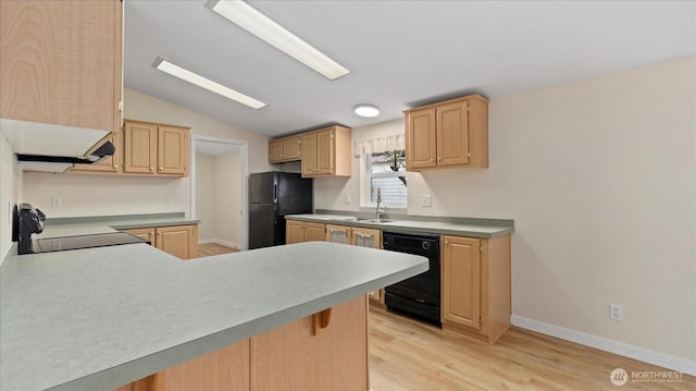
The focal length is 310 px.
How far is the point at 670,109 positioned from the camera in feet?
7.33

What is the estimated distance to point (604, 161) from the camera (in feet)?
8.20

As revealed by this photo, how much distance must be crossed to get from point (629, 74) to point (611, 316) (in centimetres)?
189

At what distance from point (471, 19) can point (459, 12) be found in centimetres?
11

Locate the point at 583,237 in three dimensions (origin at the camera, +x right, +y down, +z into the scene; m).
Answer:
(1.97, 0.35, 2.59)

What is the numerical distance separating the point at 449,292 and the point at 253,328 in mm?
2439

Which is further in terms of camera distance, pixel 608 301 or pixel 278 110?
pixel 278 110

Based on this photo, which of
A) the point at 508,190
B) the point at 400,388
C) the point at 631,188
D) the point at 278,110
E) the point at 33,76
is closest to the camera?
the point at 33,76

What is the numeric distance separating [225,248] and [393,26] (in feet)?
20.0

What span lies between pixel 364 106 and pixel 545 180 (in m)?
1.99

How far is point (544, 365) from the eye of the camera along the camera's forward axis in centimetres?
225

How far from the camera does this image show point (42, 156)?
6.03ft

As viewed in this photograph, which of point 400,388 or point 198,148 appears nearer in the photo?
point 400,388

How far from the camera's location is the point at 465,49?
7.75ft

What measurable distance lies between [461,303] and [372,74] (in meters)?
2.24

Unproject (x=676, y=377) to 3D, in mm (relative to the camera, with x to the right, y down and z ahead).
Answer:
(2245, 1239, 2113)

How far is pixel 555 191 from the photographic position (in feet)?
8.96

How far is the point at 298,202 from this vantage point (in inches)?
194

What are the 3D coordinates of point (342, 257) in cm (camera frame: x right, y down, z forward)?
(-3, 28, 139)

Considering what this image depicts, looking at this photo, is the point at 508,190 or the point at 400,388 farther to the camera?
the point at 508,190

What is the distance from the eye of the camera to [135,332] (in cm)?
68

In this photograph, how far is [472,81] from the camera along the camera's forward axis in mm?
2797

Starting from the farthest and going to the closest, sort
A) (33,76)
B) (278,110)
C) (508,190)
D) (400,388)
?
(278,110) > (508,190) > (400,388) > (33,76)
